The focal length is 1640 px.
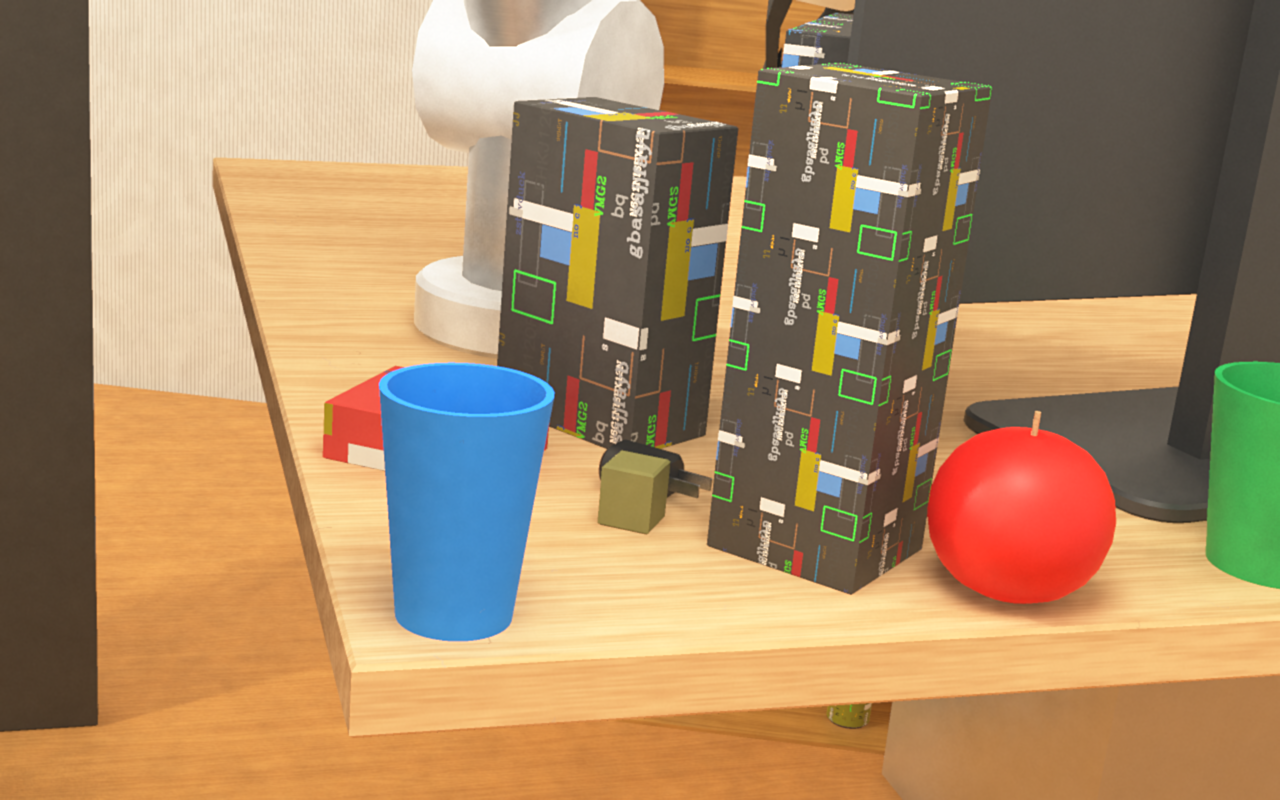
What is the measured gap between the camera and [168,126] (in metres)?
3.550

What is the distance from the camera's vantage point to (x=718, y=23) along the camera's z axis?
2.309m

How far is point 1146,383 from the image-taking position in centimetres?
105.6

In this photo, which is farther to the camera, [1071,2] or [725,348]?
[725,348]

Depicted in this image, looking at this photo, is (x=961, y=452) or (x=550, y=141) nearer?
(x=961, y=452)

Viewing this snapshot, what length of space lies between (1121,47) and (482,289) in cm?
39.8

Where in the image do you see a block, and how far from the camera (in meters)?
(633, 492), 0.733 meters

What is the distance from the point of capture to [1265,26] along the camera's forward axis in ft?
2.706

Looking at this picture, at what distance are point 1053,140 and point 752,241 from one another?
0.204 meters

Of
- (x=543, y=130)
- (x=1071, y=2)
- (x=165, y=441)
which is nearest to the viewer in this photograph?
(x=1071, y=2)

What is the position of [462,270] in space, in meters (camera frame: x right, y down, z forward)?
(-0.111, -0.081, 1.021)

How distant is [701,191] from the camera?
0.817 meters

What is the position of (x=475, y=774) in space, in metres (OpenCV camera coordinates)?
(-0.229, 0.522, 2.282)

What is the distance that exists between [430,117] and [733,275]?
33.5 cm

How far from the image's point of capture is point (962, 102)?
663mm

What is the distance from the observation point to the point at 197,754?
226.8cm

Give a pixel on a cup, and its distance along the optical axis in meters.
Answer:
(460, 492), 0.594 meters

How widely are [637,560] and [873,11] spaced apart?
26.7 centimetres

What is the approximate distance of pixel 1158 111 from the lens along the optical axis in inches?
32.54
